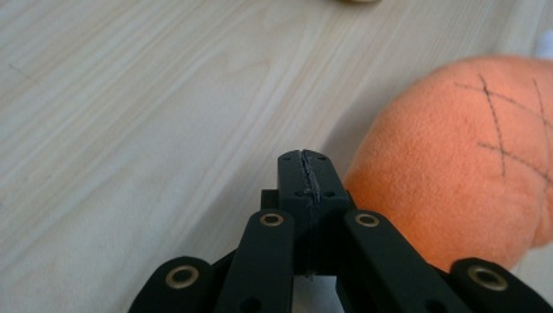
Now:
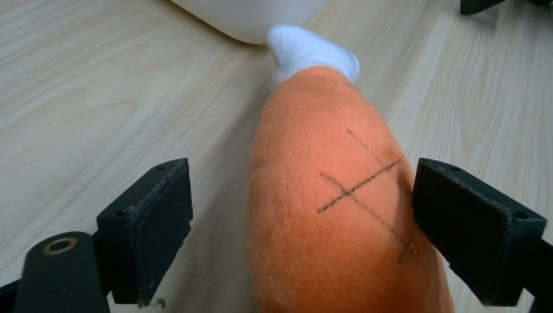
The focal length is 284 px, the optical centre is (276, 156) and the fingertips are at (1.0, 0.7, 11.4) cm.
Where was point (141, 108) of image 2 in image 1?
[273, 68]
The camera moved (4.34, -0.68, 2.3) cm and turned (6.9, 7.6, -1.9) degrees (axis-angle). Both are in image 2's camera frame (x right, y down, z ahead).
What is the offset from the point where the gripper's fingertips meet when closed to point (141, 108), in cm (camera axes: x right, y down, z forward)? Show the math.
Same point in image 1: (273, 68)
Lens distortion: small
Corrected for the turn = (273, 68) rotated by (-6.9, -7.6, 1.9) degrees = (238, 103)
Disparity in x = 238 − 141 = 97 px
Pixels from centre = 238 − 276 = -38 px
Depth = (focal length × move right − pixels from centre × move ahead) / disparity = (284 × 4.34 − (-38) × 2.3) / 97 = (1232.56 − (-87.4)) / 97 = 1319.96 / 97 = 13.6 cm
Right of the camera = (x − centre x) × depth / focal length = (141 − 276) × 13.6 / 284 = -6.5 cm
Down from the camera = (y − centre y) × depth / focal length = (108 − 156) × 13.6 / 284 = -2.3 cm
From the fingertips = (right, down, depth) − fingertips = (-6.5, -2.3, 13.6) − (1.0, 0.7, 11.4) = (-7.5, -3.0, 2.2) cm
Would the fingertips close on that exact spot? no
